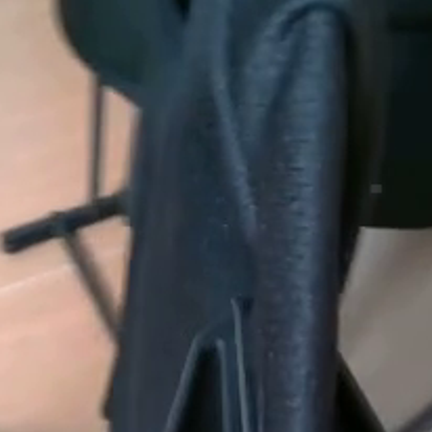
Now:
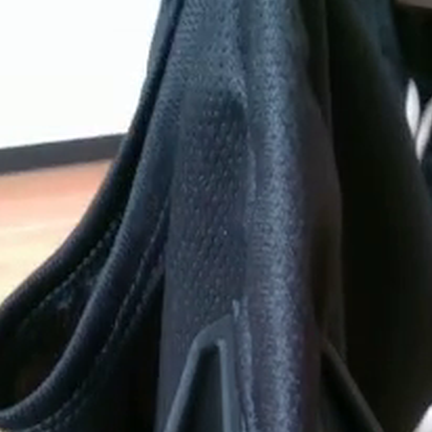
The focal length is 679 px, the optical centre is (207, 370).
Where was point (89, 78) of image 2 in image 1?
out of view
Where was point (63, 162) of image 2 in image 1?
out of view
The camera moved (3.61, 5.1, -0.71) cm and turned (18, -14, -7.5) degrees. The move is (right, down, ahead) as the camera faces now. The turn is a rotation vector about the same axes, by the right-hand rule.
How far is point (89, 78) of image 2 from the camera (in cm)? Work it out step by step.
Match in image 1: out of view, so can't triangulate
Estimated depth ≈ 187.3 cm
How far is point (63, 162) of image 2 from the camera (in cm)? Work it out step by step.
Match in image 1: out of view, so can't triangulate
Estimated depth ≈ 199.3 cm
